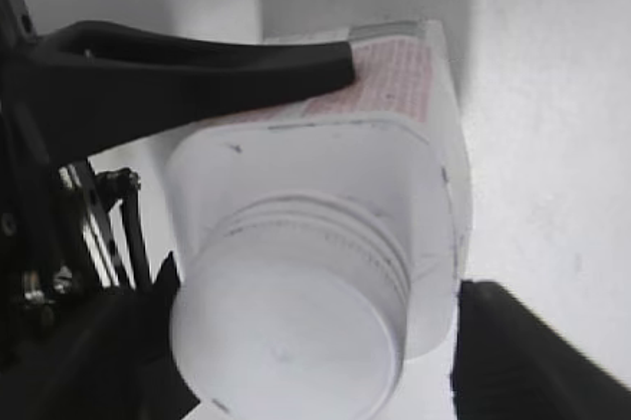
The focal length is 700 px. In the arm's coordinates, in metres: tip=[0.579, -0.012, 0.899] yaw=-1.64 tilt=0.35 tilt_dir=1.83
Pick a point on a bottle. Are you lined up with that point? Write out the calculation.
Bottle: at (322, 207)
Where the gripper would land: (298, 336)
Error right in the picture ≈ -0.002 m
Error up in the picture ≈ 0.014 m
Picture right, in the arm's axes = (cos(yaw), sin(yaw)) = (cos(-1.64), sin(-1.64)) = (-0.069, -0.998)
Picture up, in the arm's axes = (-sin(yaw), cos(yaw)) = (0.998, -0.069)
Move = error right × picture right + error up × picture up = -0.002 × (-0.069, -0.998) + 0.014 × (0.998, -0.069) = (0.014, 0.001) m
Target = tip + move = (0.579, -0.012) + (0.014, 0.001) = (0.593, -0.011) m
Length of the move = √(0.014² + 0.001²) = 0.014 m
Lined up (within 0.02 m)? 0.014 < 0.02, so yes
